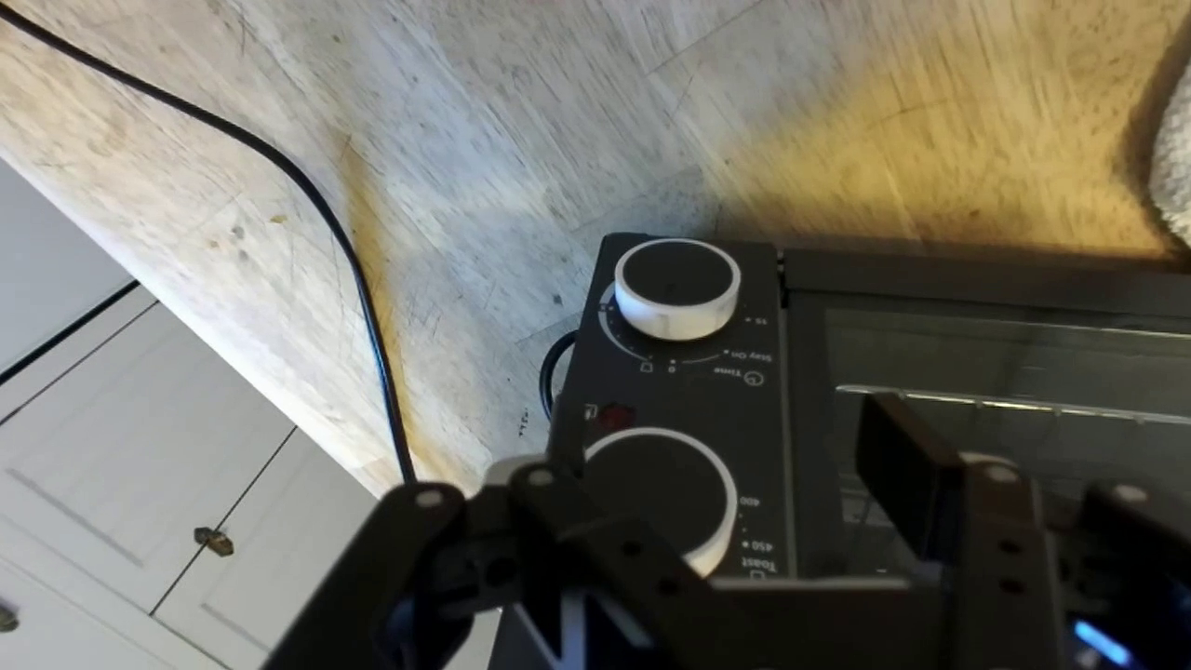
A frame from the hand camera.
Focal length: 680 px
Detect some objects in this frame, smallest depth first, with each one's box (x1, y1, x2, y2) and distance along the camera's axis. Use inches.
1. white cabinet: [0, 160, 131, 372]; 46.3 in
2. white cabinet: [0, 304, 292, 611]; 48.2 in
3. white cabinet: [155, 432, 376, 668]; 55.9 in

